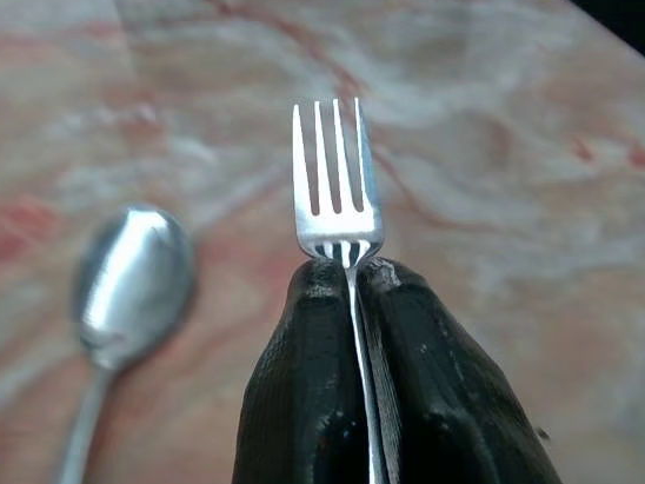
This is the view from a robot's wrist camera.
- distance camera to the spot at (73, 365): 15 centimetres
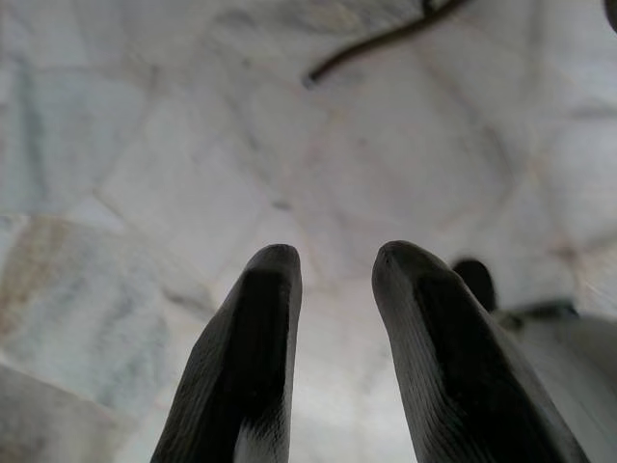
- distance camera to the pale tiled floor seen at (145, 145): 81 centimetres
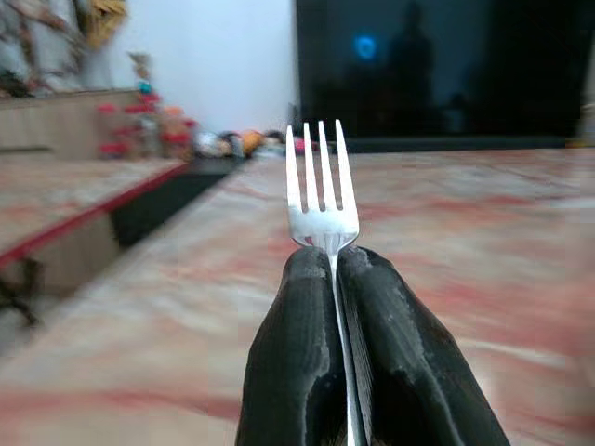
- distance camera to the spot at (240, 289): 37 centimetres
